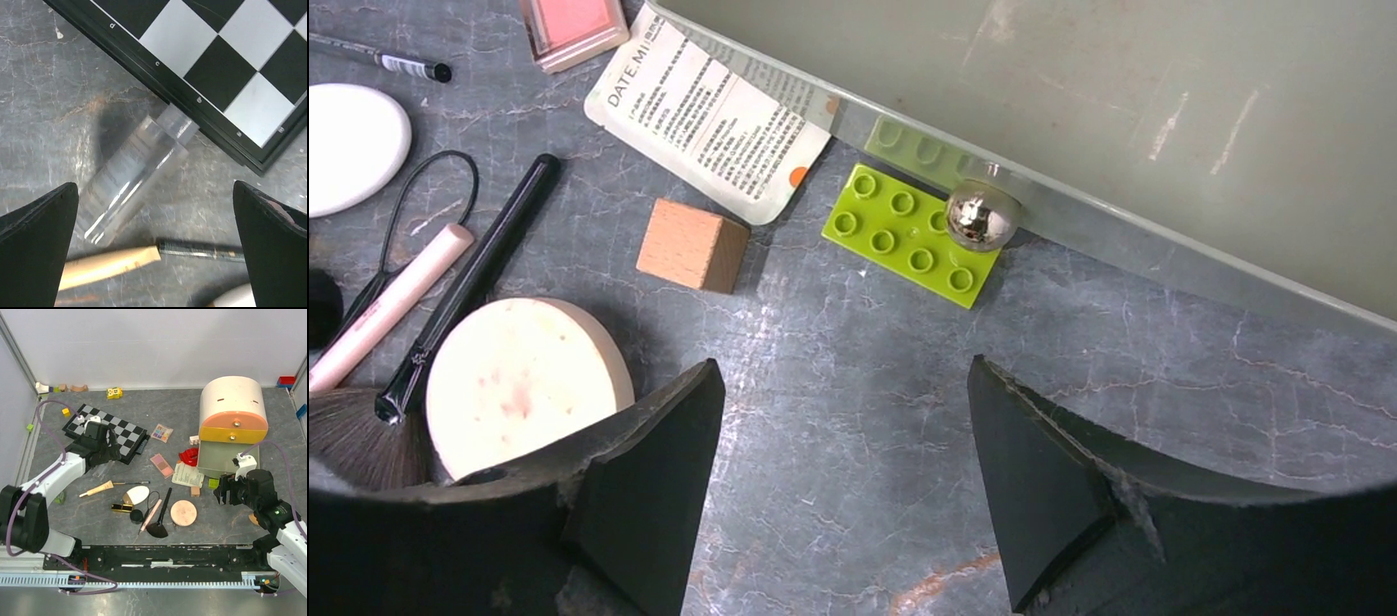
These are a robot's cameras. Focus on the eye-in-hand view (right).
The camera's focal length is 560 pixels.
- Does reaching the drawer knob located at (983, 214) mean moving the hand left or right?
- Right, no doubt.
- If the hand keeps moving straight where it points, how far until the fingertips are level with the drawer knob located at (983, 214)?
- Around 4.4 cm forward.
